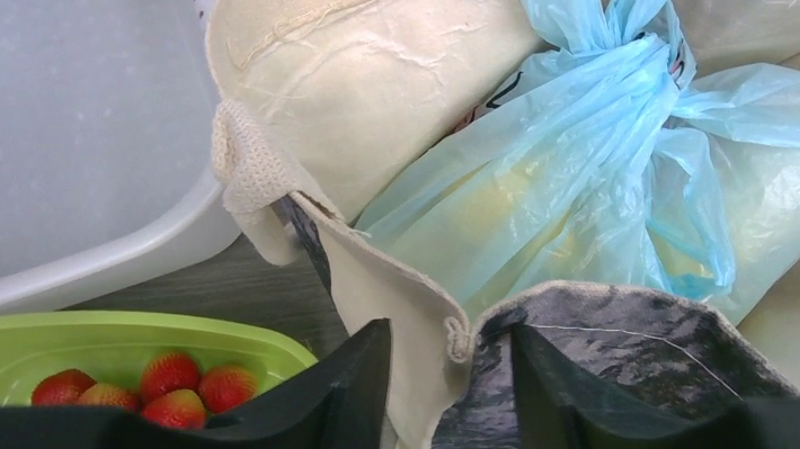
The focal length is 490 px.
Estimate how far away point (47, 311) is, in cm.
30.9
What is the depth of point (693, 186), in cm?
23.6
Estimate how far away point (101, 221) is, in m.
0.384
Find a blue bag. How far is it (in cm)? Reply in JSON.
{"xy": [607, 162], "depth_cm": 21.6}
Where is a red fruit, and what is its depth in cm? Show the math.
Position in the image: (61, 388)
Edges: (36, 387), (89, 387)
Size in the image = 89 - 36 = 53 px
True size ~ 3.3 cm
Distance = focal length * true size / size in the image = 490 * 3.3 / 53 = 30.5 cm
